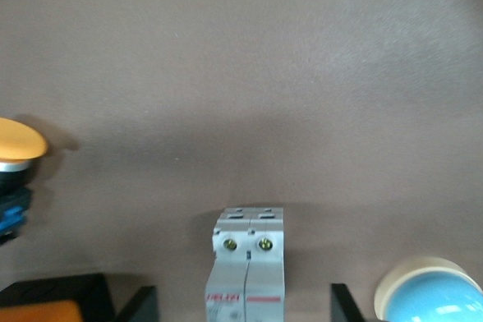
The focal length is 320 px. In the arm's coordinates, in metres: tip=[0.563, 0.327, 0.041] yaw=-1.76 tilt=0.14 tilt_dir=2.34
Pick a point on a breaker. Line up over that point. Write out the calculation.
Breaker: at (246, 296)
Spot straight below the gripper: (243, 292)
Gap right in the picture ≈ 0.004 m
Gap up in the picture ≈ 0.012 m
Picture right, in the arm's axes = (cos(yaw), sin(yaw)) = (cos(-1.76), sin(-1.76)) = (-0.188, -0.982)
Picture up, in the arm's axes = (-sin(yaw), cos(yaw)) = (0.982, -0.188)
Move = gap right * picture right + gap up * picture up = 0.004 * (-0.188, -0.982) + 0.012 * (0.982, -0.188) = (0.011, -0.006) m
Target = tip + move = (0.563, 0.327) + (0.011, -0.006) = (0.574, 0.321) m
Length of the move = sqrt(0.011^2 + (-0.006)^2) = 0.013 m
Lined up already (within 0.02 m)? 0.013 < 0.02, so yes
